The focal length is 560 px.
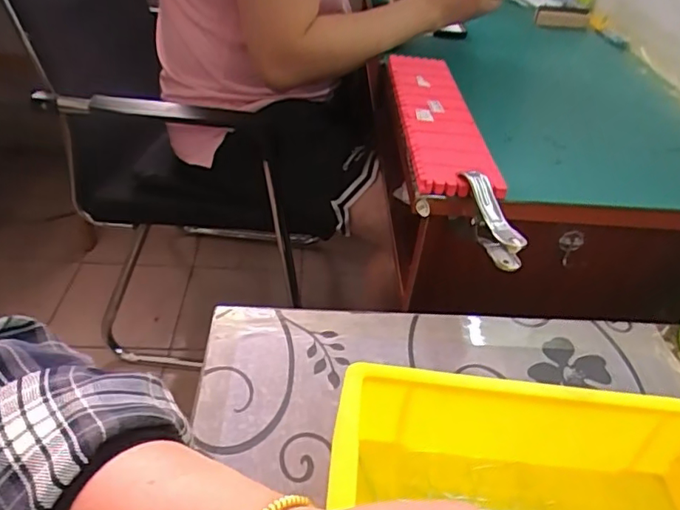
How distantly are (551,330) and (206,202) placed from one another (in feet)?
2.53

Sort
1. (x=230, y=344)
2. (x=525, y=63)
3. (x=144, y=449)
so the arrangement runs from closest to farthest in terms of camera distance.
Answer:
1. (x=144, y=449)
2. (x=230, y=344)
3. (x=525, y=63)

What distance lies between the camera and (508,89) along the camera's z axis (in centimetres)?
92.3

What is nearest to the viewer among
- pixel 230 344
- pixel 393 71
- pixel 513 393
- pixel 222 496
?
pixel 222 496

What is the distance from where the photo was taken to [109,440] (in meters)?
0.22

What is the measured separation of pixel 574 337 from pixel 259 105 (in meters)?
0.67

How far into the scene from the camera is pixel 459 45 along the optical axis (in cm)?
88.7

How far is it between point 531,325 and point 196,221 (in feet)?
2.66

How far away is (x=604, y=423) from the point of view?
0.36m

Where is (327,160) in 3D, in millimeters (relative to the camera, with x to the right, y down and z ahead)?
(-22, -167, 985)

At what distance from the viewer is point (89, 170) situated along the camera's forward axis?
114.5 cm

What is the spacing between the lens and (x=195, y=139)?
98.6cm

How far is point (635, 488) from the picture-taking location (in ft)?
1.24

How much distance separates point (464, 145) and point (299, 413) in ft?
1.03

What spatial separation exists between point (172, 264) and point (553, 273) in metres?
1.24

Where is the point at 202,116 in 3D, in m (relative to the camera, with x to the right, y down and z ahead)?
(-0.227, -0.229, 0.919)

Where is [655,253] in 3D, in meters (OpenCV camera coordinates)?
(0.312, -0.001, 0.551)

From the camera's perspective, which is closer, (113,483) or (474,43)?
(113,483)

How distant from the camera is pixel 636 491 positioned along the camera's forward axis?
37.8 centimetres

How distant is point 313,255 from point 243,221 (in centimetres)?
60.6

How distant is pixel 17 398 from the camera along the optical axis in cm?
24.3

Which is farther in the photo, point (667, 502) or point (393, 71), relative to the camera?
point (393, 71)

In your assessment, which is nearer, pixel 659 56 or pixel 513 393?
pixel 513 393
